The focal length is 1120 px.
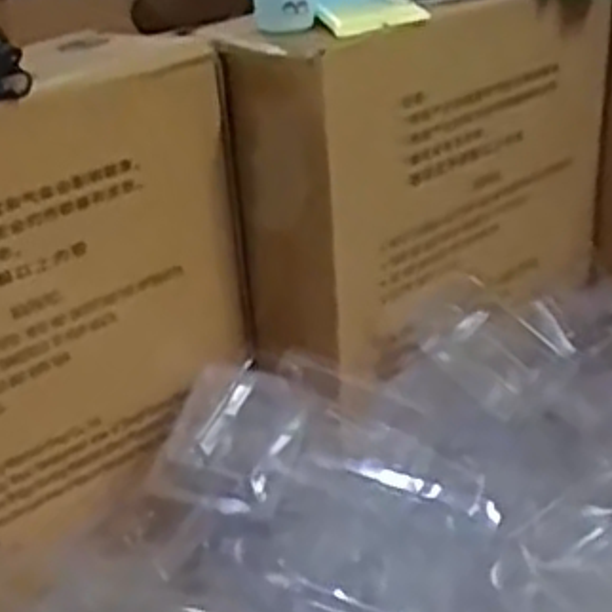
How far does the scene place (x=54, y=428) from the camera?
1.954 feet

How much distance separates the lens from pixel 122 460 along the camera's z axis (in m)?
0.634

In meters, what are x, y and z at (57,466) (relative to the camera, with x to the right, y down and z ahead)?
(-0.137, 0.088, 0.604)

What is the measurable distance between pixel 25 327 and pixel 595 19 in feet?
1.414

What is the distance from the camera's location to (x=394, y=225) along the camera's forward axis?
65.7 cm

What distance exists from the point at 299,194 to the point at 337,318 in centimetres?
7.3

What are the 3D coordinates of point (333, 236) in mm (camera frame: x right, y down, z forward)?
(15, -38, 623)

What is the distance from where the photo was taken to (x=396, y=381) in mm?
666

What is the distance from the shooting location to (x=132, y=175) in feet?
1.947

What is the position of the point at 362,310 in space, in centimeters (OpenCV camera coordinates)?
(3.2, 0.3, 65.5)

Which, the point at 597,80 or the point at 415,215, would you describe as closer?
the point at 415,215

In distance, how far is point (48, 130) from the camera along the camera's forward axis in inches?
21.48

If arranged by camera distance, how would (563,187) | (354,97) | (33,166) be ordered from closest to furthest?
1. (33,166)
2. (354,97)
3. (563,187)

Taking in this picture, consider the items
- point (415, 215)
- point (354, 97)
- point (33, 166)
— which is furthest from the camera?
point (415, 215)

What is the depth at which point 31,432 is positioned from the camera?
0.586 meters

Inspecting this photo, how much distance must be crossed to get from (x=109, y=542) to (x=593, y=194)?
419 mm

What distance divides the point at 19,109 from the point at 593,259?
0.456 metres

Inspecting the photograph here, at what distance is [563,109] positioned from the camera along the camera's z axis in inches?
29.86

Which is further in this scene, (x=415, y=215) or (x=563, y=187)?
(x=563, y=187)

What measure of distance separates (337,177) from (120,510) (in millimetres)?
226

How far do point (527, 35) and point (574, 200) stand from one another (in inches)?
5.55

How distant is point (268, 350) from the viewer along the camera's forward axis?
2.250 ft

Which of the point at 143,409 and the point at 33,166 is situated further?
the point at 143,409
